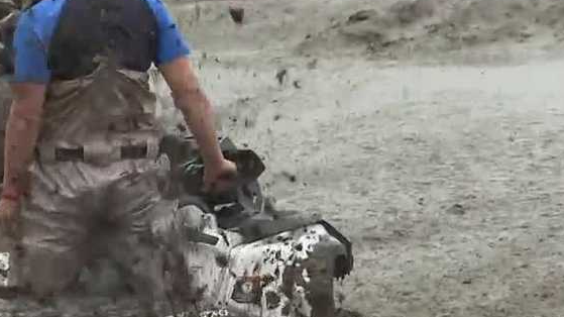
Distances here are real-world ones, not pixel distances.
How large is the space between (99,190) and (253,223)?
0.80 m

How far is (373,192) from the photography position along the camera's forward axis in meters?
12.8

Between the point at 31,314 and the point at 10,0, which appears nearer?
the point at 31,314

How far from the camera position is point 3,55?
41.5 feet

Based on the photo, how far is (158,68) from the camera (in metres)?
8.51

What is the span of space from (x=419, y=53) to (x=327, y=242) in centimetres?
896

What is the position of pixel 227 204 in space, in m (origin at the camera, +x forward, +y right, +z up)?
(9.35, -0.15, -0.13)

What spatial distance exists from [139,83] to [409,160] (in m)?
4.95

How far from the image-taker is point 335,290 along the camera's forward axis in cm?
1004

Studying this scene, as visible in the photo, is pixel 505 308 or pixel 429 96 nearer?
pixel 505 308

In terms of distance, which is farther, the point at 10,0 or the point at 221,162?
the point at 10,0

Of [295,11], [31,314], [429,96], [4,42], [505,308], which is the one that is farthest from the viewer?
[295,11]

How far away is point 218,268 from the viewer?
8.79m

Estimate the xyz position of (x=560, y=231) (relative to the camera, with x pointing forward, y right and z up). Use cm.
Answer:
(1122, 91, -24)

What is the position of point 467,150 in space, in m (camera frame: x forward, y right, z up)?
(13.05, 0.71, 0.03)

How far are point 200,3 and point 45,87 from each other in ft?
30.1

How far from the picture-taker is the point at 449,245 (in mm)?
11585

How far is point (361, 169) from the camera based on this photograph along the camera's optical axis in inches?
524

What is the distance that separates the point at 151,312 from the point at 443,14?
417 inches

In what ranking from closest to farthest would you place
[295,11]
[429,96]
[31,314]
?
1. [31,314]
2. [429,96]
3. [295,11]

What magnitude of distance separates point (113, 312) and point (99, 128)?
0.64m

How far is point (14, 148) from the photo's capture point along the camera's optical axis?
27.5ft

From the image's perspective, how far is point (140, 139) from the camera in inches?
333
